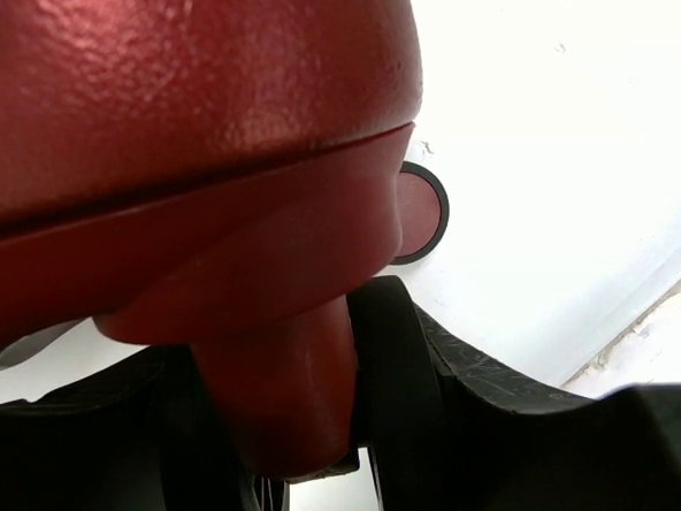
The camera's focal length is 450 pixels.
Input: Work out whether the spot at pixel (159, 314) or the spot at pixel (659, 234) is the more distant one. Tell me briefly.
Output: The spot at pixel (659, 234) sits farther back.
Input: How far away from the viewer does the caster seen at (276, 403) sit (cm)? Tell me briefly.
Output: The camera is 8.7 centimeters from the caster seen at (276, 403).
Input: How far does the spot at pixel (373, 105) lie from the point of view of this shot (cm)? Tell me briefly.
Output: Its depth is about 7.0 centimeters.
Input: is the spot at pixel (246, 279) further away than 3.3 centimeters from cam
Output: Yes.
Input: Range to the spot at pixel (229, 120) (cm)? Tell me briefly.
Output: 5.9 centimeters, roughly.
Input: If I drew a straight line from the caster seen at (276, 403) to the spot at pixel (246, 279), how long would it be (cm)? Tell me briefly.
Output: Around 3.0 centimeters, point to point.
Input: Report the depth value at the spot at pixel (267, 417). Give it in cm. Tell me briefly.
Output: That's 8.8 centimeters.
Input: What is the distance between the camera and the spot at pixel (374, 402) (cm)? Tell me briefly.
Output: Roughly 8.5 centimeters from the viewpoint.
